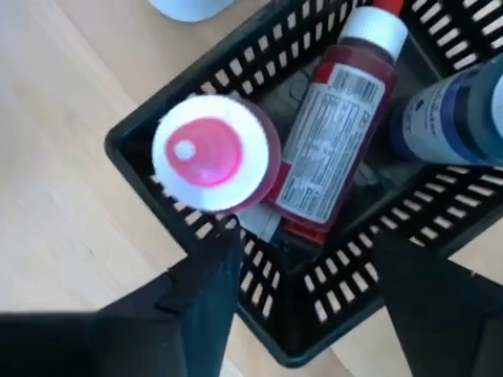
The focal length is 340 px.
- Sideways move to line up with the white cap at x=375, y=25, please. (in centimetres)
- 2.7 cm to the right to line up with the white cap at x=375, y=25.
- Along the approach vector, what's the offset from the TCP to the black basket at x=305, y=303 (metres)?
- Around 0.026 m forward.
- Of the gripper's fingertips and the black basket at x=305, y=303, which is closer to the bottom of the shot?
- The black basket at x=305, y=303 is closer to the bottom edge than the gripper's fingertips.
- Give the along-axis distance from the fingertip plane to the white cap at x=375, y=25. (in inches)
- Looks like 1.9 in.
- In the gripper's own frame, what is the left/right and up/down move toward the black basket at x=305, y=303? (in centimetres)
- The alignment correction needed for the black basket at x=305, y=303 in the gripper's own frame is 0.1 cm to the right and 4.5 cm down.
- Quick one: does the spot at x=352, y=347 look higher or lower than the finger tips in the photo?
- The spot at x=352, y=347 is lower in the photo.
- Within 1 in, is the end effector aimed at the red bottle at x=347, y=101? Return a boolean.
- False
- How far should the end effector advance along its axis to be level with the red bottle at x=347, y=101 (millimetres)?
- The red bottle at x=347, y=101 is 41 mm ahead.
